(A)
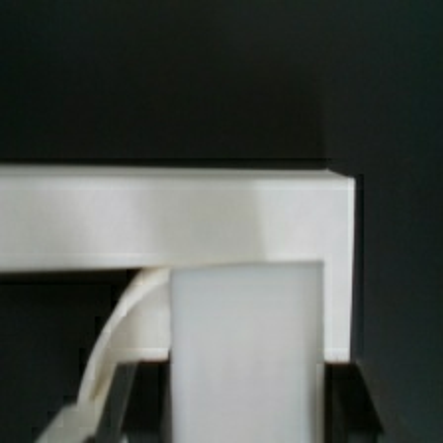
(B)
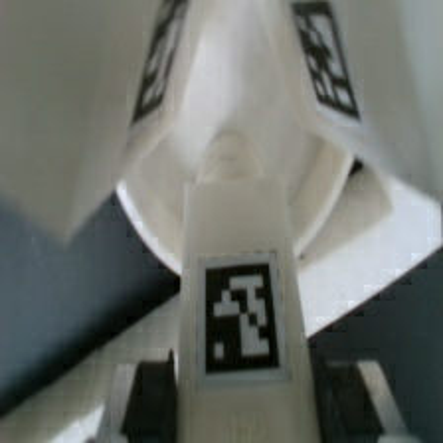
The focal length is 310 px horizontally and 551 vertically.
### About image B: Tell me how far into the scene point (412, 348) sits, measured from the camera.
Looks like 191 mm.

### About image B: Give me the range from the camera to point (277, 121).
It's about 141 mm away.

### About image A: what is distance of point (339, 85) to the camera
Point (339, 85) sits about 162 mm away.

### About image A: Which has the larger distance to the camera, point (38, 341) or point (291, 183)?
Point (38, 341).

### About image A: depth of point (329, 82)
162 mm from the camera.

